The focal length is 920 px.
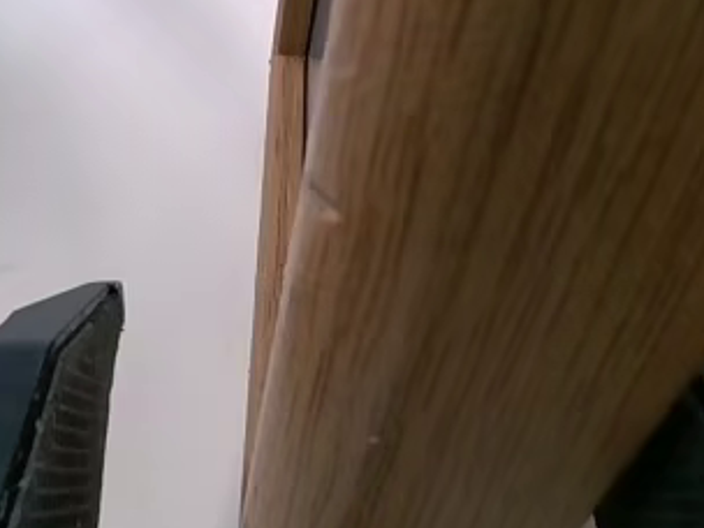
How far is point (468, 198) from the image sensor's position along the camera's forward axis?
0.194ft

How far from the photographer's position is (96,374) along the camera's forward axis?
82 millimetres

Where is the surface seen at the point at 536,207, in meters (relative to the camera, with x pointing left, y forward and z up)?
(-0.012, 0.059, 0.004)

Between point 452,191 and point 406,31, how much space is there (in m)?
0.011

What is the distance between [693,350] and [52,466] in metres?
0.048

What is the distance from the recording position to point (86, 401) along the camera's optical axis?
0.258ft

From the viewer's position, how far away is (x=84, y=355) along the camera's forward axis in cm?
7.8

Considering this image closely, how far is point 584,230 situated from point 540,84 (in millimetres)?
10

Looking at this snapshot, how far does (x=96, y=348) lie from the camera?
8.2 centimetres

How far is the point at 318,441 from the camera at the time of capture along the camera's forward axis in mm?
78

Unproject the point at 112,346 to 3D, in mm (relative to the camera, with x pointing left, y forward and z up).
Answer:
(23, 87, -8)

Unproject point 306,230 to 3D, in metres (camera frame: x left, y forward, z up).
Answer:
(0.003, 0.066, 0.002)

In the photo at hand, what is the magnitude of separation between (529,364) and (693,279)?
0.041 feet

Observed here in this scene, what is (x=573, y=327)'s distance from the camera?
6.5cm

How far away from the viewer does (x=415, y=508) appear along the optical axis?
0.268 ft

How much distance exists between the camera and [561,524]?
8.2cm
